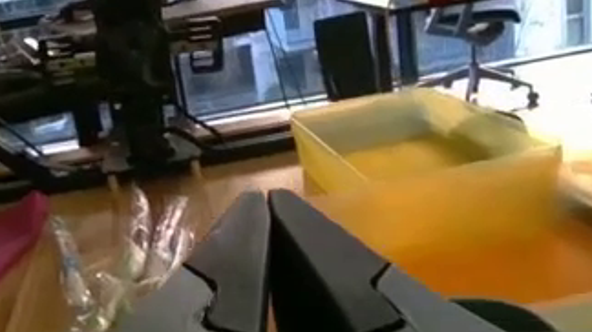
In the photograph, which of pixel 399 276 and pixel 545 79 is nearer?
pixel 399 276

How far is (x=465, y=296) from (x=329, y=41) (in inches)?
125.79

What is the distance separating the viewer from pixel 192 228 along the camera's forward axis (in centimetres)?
58.9

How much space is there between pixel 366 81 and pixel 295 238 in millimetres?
3605

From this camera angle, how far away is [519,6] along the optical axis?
4.206 m

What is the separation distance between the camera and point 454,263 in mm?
516

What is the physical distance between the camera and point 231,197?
66.5 centimetres

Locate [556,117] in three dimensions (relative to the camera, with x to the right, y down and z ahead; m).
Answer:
(1.379, -0.270, 3.358)

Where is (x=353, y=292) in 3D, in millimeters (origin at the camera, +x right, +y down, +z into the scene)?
(6, 14, 70)

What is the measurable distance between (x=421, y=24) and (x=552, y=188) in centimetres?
326.0

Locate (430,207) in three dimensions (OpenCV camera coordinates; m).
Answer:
(0.113, 0.034, 0.533)

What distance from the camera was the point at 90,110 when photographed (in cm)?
110.2

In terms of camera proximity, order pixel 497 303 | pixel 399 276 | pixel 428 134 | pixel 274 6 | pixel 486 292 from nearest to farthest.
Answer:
pixel 399 276 → pixel 497 303 → pixel 486 292 → pixel 428 134 → pixel 274 6

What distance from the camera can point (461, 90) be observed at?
3.854 meters

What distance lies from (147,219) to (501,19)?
334.6 cm

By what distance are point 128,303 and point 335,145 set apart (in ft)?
1.296

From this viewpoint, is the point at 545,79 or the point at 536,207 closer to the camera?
the point at 536,207

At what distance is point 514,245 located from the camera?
1.745 feet

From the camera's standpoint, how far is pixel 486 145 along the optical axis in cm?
66.5

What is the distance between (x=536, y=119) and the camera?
3.327 metres

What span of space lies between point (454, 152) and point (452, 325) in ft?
2.253

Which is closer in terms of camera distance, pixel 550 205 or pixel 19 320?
pixel 19 320

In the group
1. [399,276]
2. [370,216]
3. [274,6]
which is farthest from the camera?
[274,6]
